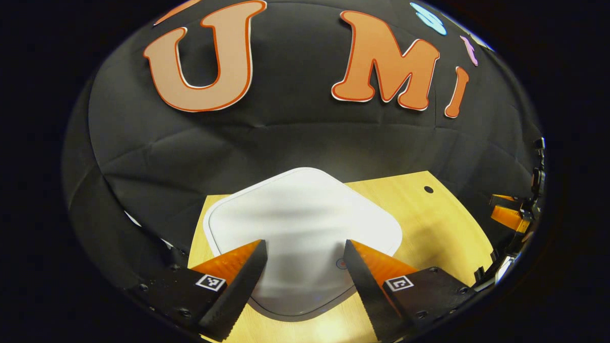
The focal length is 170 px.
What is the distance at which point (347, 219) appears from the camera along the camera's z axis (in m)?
0.218

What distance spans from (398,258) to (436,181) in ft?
1.965

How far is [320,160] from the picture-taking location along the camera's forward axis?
54.2 centimetres

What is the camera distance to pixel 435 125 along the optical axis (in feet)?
1.615

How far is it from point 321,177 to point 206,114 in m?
0.340

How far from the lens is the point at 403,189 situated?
673mm

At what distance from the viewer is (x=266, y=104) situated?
1.175ft

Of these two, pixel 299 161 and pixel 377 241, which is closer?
pixel 377 241

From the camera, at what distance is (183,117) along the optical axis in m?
0.329

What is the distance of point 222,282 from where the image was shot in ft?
0.208

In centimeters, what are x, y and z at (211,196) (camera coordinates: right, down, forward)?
(-40.2, 12.1, 60.7)

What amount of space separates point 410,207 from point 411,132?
35.7 cm

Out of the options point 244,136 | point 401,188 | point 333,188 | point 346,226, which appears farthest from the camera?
point 401,188

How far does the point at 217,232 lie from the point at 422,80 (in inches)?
25.51

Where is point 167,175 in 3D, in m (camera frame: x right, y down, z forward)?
(-0.483, 0.012, 0.423)

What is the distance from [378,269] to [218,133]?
471mm

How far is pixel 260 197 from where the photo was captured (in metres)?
0.247

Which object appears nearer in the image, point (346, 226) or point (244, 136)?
point (346, 226)

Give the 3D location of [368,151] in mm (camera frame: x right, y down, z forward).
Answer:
(227, -82, 549)

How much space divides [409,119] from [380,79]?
21.9 centimetres

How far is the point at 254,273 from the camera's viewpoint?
0.102 m

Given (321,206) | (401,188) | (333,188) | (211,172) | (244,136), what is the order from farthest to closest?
(401,188)
(211,172)
(244,136)
(333,188)
(321,206)

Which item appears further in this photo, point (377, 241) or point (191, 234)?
point (191, 234)
